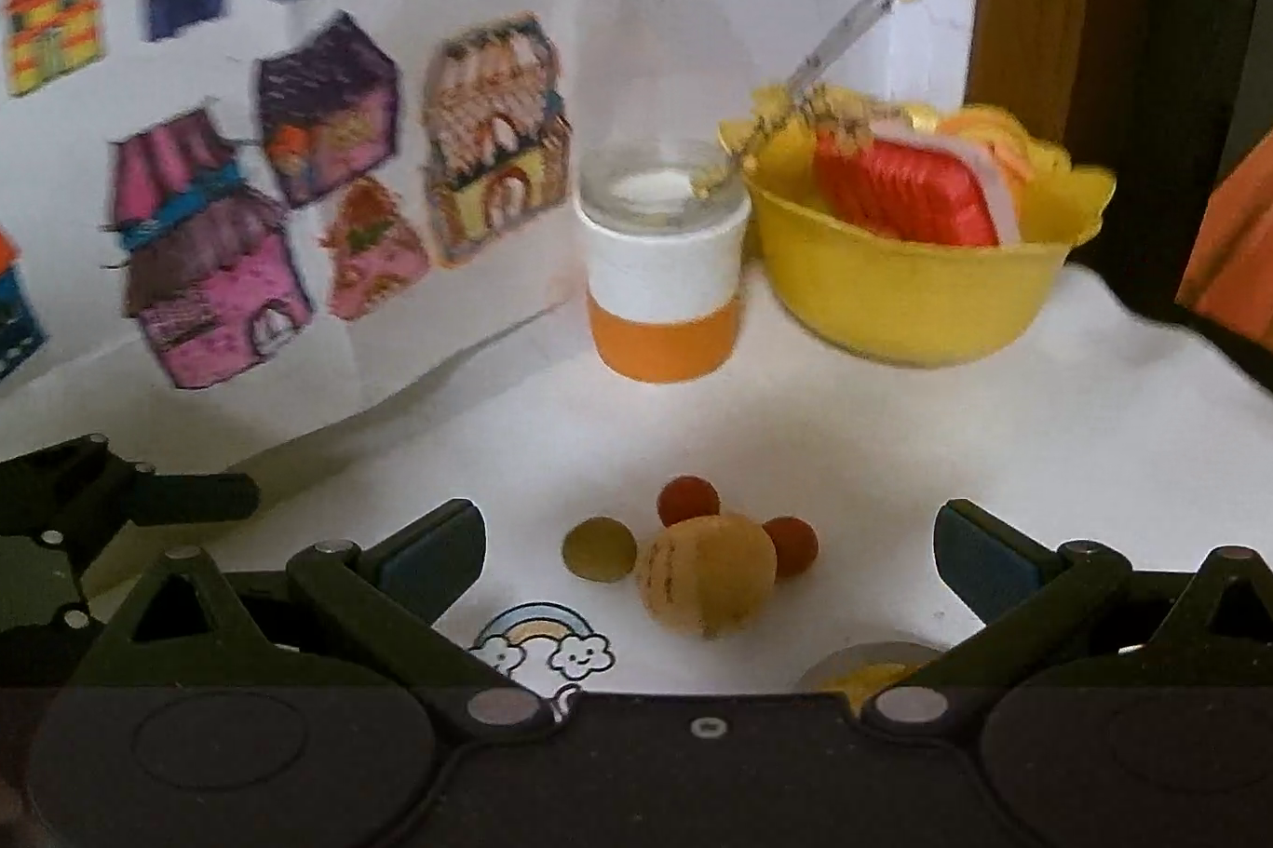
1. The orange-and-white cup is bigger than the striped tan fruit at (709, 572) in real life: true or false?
true
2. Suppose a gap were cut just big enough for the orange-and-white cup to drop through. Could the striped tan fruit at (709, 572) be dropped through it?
yes
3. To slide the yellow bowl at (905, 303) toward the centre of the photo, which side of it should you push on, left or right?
right
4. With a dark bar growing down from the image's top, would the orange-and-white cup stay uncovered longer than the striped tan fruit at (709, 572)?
no
